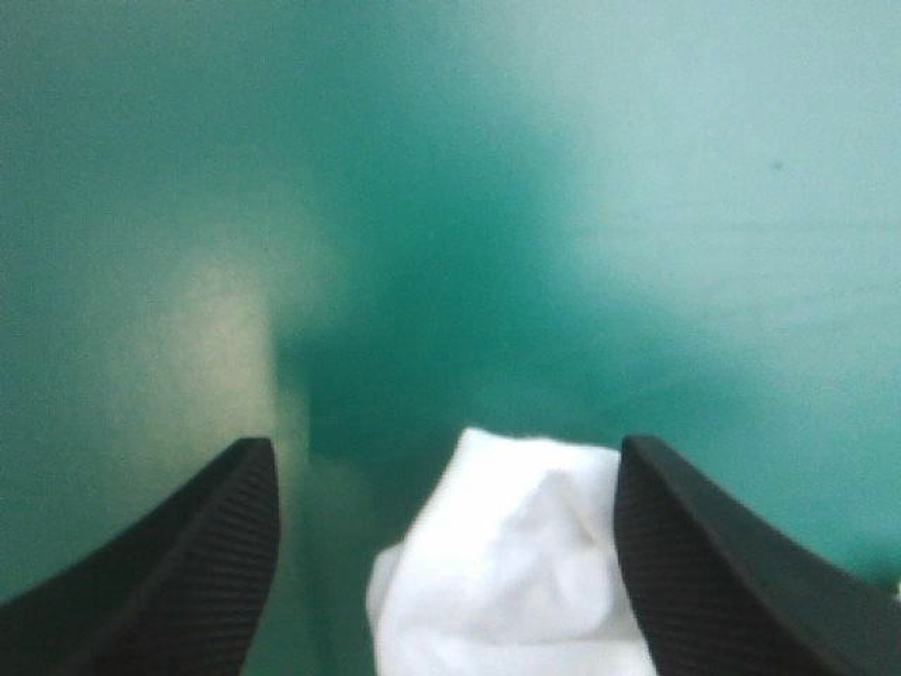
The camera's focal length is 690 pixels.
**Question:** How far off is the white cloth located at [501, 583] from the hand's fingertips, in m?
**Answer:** ~0.018 m

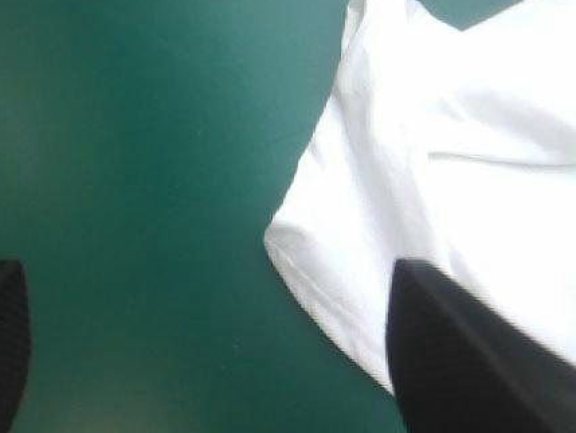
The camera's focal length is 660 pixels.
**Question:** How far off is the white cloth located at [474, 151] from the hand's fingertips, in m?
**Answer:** ~0.304 m

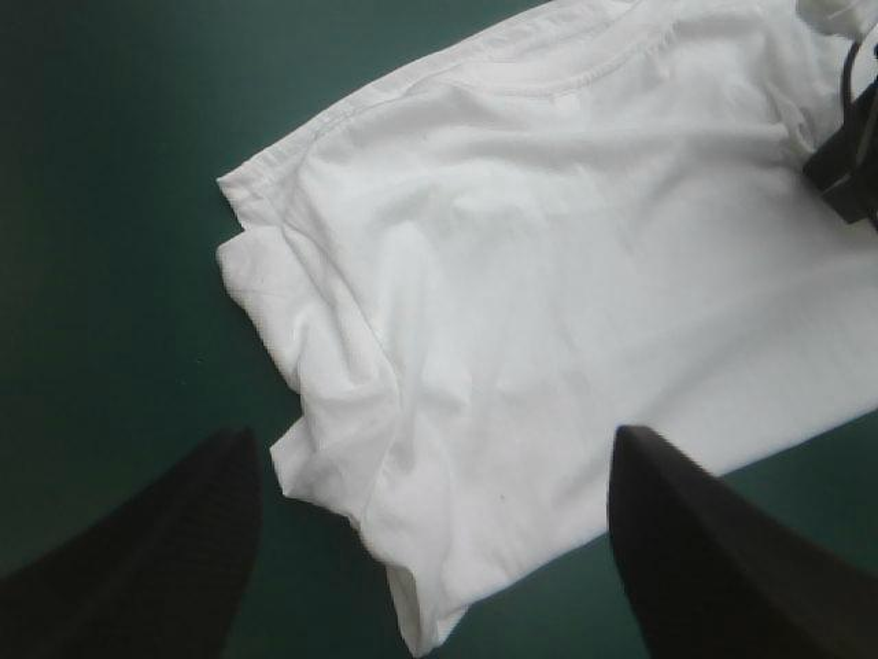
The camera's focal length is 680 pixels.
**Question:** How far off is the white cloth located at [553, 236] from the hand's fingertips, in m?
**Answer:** ~0.292 m

